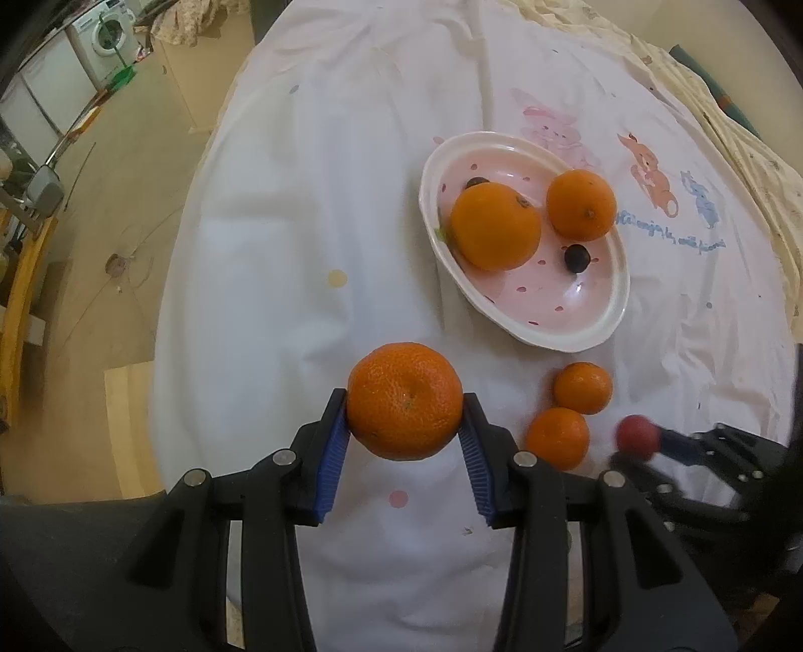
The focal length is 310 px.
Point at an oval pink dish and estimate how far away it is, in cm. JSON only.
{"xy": [592, 306], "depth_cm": 22.0}
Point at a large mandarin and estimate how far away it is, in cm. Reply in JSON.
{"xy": [404, 401], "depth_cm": 10.0}
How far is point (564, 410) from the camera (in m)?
0.17
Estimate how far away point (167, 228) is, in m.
0.70
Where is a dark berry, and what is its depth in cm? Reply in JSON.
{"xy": [576, 259], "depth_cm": 22.4}
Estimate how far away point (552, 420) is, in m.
0.17
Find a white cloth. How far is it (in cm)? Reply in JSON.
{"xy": [281, 251], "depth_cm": 17.0}
